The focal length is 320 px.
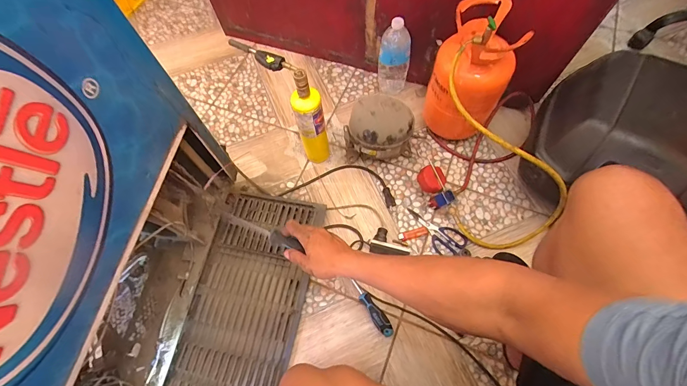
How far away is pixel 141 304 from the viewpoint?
729 millimetres

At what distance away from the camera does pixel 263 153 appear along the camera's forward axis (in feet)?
3.25

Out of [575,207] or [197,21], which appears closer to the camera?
[575,207]

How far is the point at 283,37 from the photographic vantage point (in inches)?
43.22

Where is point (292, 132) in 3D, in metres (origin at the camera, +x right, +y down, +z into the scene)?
(-0.162, -0.194, 1.013)

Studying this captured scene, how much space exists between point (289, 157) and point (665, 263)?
832 millimetres

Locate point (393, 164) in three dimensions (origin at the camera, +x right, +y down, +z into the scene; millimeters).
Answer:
(149, -86, 952)

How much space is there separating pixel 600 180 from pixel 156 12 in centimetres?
157.0

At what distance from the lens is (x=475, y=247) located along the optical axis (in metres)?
0.83

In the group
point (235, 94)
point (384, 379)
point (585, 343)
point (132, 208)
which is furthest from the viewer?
point (235, 94)

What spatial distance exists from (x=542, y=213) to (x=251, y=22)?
1.10 meters

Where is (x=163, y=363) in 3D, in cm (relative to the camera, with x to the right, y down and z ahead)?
(-38.1, 36.0, 67.3)

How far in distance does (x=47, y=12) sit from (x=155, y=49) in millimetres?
1020

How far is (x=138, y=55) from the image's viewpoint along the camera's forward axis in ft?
1.55

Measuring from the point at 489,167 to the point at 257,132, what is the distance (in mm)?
716

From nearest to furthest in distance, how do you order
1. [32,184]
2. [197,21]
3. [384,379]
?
[32,184] < [384,379] < [197,21]

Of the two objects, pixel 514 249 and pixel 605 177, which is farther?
pixel 514 249

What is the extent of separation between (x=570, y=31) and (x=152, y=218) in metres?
0.97

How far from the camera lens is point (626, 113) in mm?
855

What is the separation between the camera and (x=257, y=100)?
107.4 cm

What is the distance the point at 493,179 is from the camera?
3.003 ft

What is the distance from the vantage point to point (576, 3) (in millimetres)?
677

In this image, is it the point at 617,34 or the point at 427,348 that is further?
the point at 617,34
